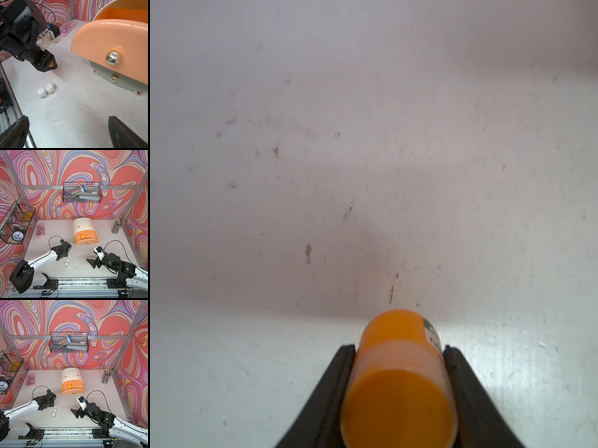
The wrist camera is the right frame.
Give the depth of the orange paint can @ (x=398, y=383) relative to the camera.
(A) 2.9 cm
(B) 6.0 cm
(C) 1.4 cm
(B)
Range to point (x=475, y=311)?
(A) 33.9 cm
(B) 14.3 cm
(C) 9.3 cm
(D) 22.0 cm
(B)
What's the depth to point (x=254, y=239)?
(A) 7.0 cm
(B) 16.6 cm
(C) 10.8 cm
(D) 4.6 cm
(B)
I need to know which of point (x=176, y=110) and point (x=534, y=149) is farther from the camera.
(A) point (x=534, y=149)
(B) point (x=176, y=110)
(B)
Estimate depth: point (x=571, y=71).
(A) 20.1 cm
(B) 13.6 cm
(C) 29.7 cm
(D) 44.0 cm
(B)
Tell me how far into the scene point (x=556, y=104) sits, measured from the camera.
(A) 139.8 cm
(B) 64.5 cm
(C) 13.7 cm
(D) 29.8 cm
(C)
